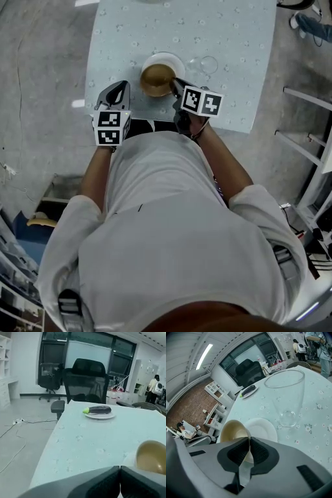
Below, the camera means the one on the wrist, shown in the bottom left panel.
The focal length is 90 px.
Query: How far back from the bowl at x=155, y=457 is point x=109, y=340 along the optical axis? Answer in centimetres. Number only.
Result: 281.4
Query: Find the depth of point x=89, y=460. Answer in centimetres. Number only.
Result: 22.6
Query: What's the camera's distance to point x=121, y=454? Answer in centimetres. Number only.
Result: 23.6
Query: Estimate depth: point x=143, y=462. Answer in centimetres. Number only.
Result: 14.5
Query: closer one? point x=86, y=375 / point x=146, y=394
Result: point x=86, y=375
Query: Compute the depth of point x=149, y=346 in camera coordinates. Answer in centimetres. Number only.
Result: 261.0
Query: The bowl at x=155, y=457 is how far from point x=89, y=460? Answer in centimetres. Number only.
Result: 16.4
